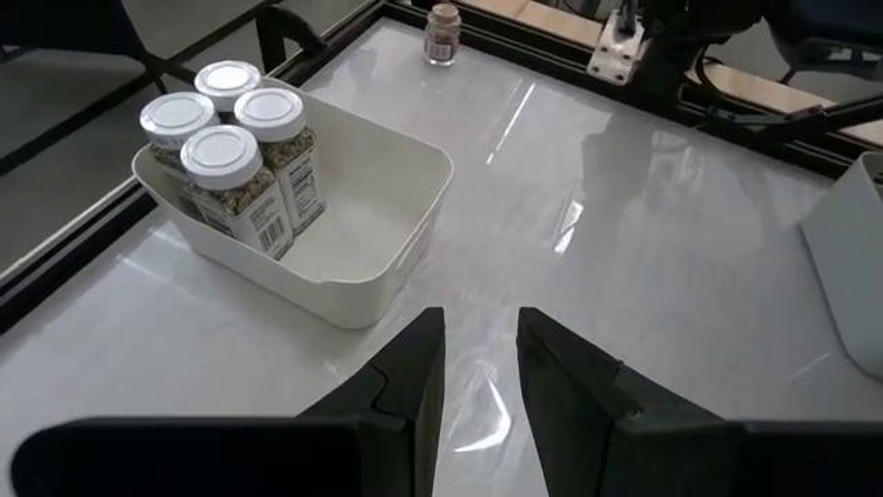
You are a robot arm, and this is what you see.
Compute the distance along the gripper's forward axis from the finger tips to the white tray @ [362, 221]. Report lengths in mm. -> 272
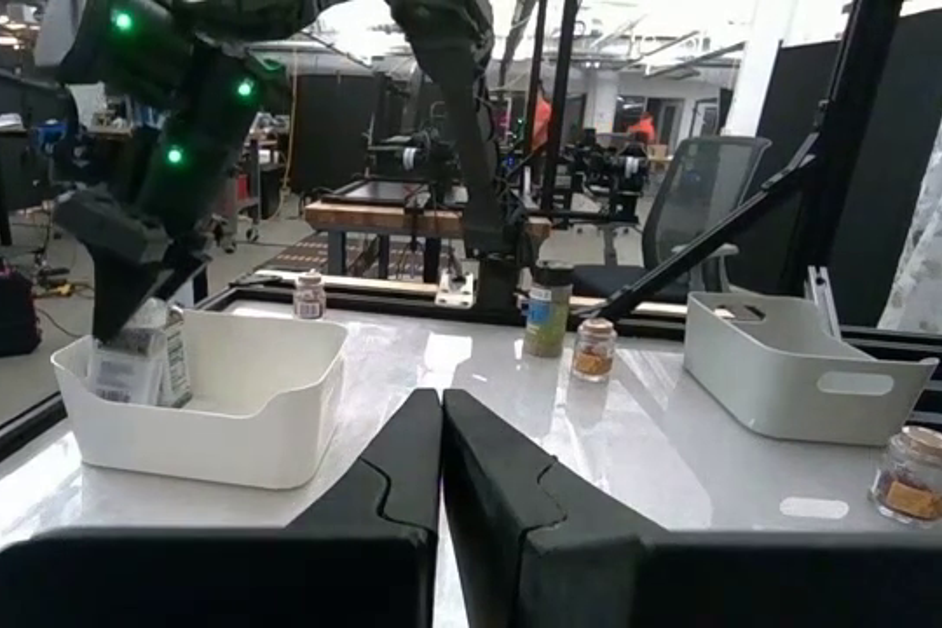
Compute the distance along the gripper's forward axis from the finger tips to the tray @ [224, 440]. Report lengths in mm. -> 225
